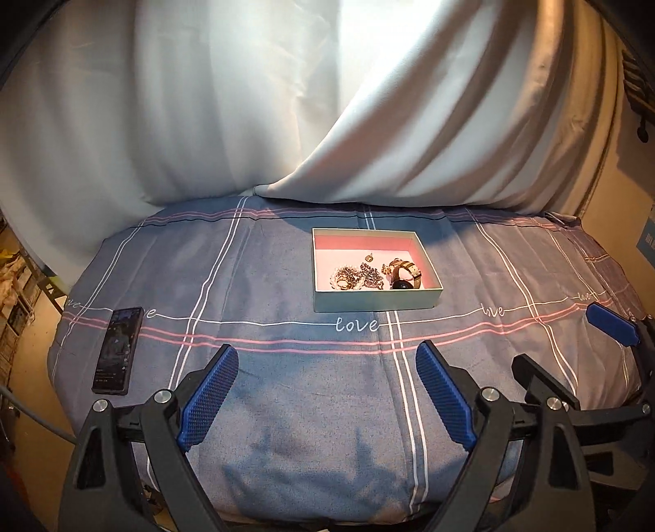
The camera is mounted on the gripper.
Input: If the camera panned left, would the black phone's distance from the centre of the view grow?
A: yes
B: no
Output: B
Input: Between the black phone and the image centre, which has the smaller pixel x-coordinate, the centre or the object?
A: the centre
B: the object
Output: B
